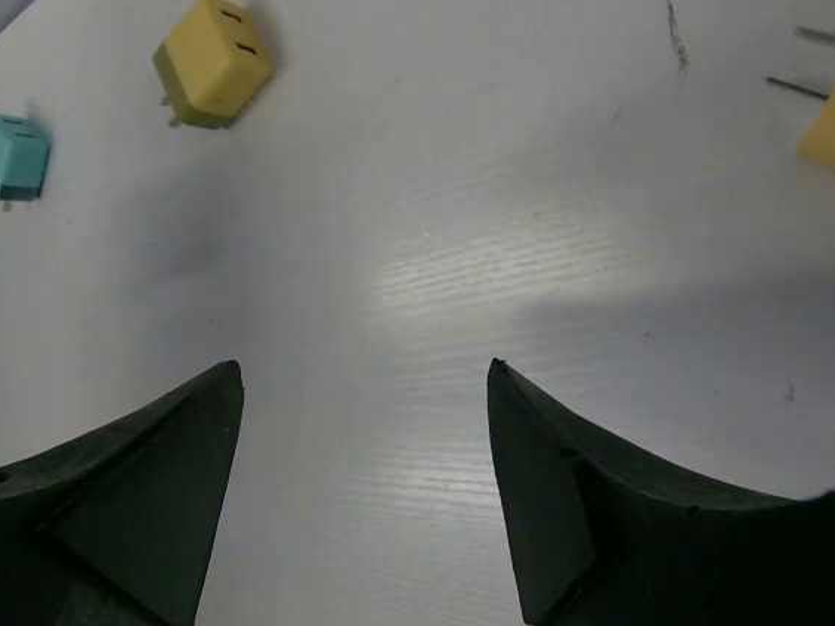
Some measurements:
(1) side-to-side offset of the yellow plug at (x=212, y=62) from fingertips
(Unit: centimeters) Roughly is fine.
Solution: 7 cm left.
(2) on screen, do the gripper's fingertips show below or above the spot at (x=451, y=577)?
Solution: Above.
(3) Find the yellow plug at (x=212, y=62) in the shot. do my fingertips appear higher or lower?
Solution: Lower.
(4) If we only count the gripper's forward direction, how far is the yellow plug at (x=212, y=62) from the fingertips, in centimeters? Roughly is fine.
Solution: About 16 cm.
